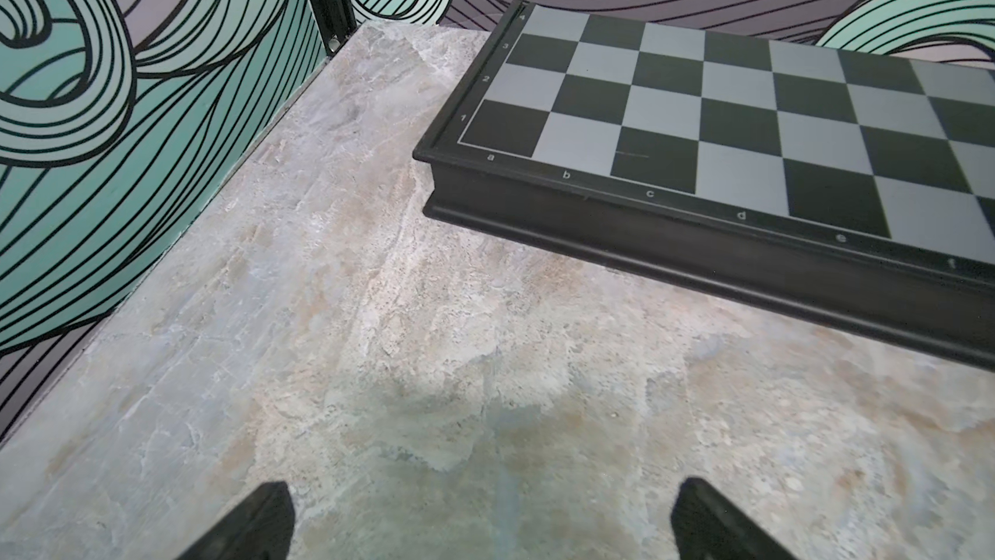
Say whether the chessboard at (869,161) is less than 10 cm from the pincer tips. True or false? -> false
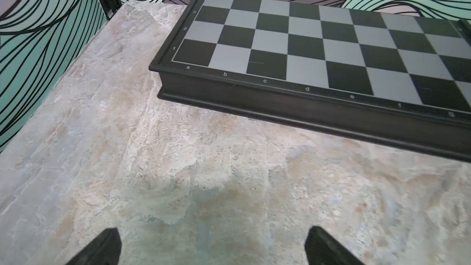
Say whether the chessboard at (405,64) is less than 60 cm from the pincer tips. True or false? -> true
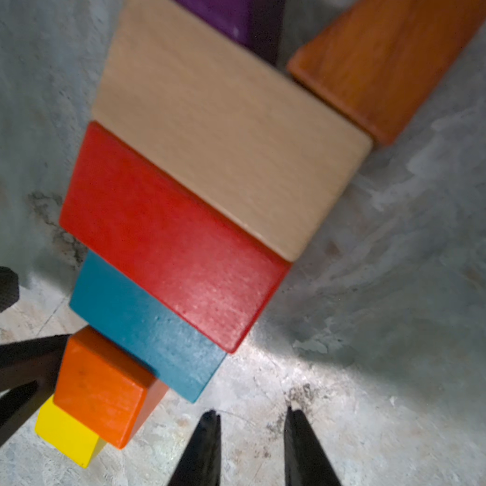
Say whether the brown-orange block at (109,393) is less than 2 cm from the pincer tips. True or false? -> false
